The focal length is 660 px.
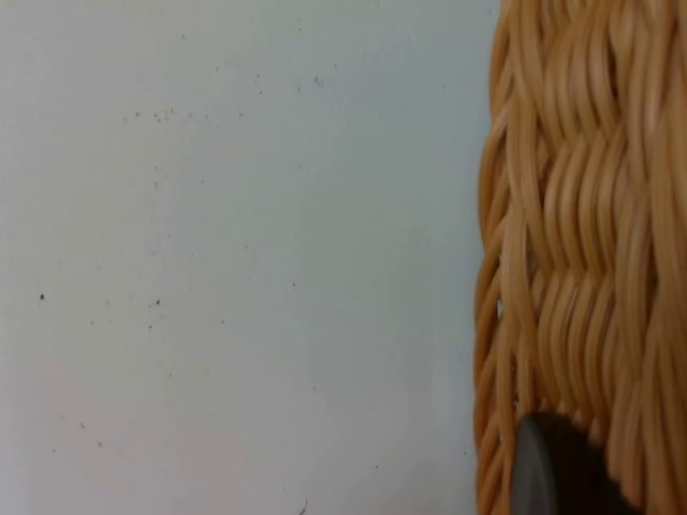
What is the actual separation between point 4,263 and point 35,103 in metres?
0.04

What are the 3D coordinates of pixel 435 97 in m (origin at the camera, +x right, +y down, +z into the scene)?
(0.034, -0.066, 0.254)

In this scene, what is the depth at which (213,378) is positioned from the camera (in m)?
0.21

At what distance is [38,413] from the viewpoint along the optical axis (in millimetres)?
182

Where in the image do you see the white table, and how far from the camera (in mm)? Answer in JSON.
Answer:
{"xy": [237, 258], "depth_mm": 212}

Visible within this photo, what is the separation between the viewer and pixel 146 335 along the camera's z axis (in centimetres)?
19.7

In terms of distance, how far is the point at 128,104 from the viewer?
0.637 feet

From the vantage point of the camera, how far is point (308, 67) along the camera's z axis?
225 millimetres

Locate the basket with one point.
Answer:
(580,247)

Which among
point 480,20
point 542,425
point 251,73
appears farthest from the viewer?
point 480,20

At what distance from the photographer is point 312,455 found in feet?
0.74

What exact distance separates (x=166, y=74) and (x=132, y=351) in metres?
0.08

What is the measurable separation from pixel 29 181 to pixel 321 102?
0.10 meters

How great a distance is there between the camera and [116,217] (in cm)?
19.2

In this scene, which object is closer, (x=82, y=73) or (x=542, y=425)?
(x=542, y=425)

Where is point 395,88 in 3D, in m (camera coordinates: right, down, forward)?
(0.018, -0.067, 0.244)

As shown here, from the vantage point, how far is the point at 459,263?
0.26 metres

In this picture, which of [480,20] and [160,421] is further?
[480,20]

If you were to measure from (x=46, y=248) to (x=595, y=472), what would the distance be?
0.501 feet
